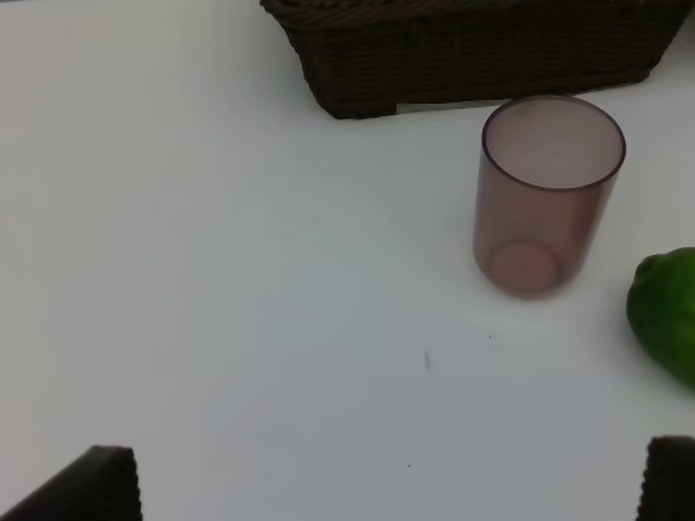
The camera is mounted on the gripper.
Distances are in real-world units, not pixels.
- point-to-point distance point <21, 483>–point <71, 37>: 14.1 in.
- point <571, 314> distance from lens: 17.2 in.
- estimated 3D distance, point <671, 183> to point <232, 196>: 11.0 in.
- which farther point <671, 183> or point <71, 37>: Point <71, 37>.
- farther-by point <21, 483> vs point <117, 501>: 10.9 in.
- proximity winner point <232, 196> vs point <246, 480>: Point <246, 480>.
